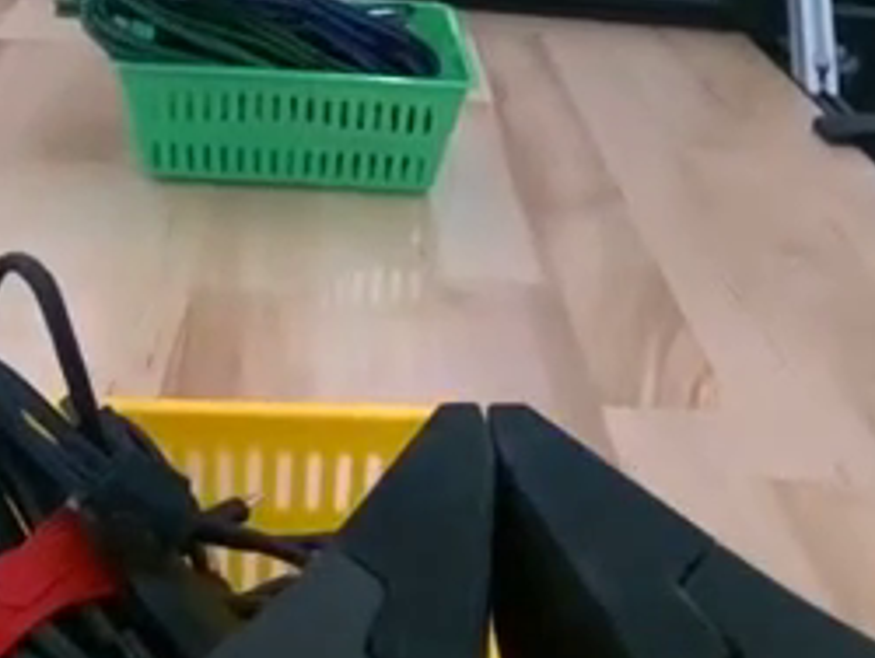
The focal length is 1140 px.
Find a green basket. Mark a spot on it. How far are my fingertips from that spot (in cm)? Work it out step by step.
Where the fingertips would meet: at (495, 464), depth ≈ 11.0 cm
Green basket: at (253, 127), depth ≈ 47.2 cm
Forward = object depth − fingertip depth = 47.2 − 11.0 = 36.2 cm
Right of the fingertips ≈ -6.7 cm
Down from the fingertips ≈ -7.7 cm
Distance = √(forward² + right² + down²) = √(36.2² + (-6.7)² + (-7.7)²) = 37.6 cm
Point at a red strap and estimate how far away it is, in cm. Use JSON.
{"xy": [50, 572], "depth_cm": 20.0}
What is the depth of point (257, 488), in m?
0.269
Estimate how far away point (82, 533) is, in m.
0.205
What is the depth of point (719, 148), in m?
0.581
